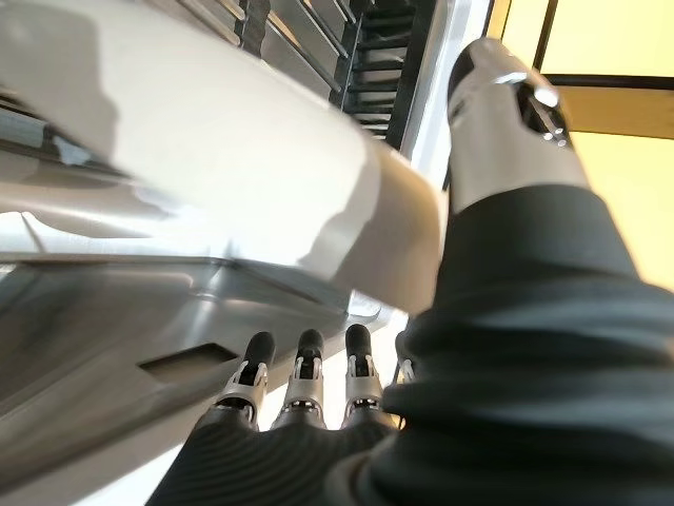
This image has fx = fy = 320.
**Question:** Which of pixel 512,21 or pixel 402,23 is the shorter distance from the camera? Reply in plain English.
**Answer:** The nearer to the camera, of pixel 512,21 and pixel 402,23, is pixel 402,23.

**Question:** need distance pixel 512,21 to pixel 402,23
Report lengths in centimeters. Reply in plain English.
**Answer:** From pixel 512,21 to pixel 402,23 it is 15.0 cm.

